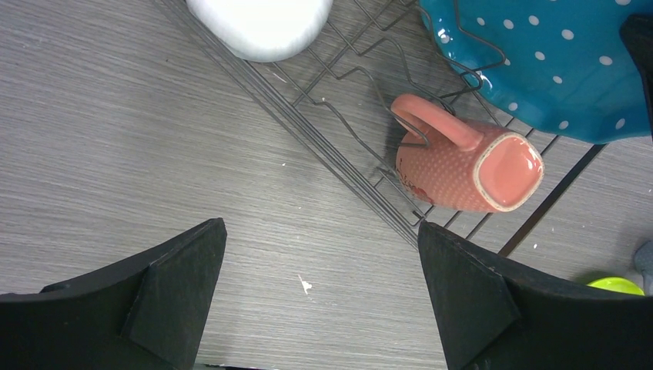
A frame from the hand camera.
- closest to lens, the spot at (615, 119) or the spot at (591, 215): spot at (615, 119)
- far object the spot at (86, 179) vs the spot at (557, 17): spot at (86, 179)
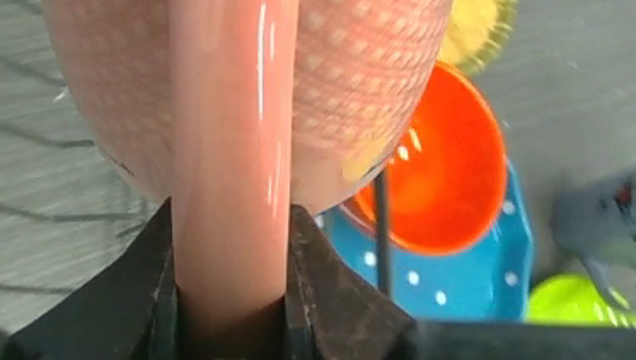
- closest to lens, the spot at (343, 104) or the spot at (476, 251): spot at (343, 104)
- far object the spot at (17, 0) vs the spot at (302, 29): spot at (17, 0)
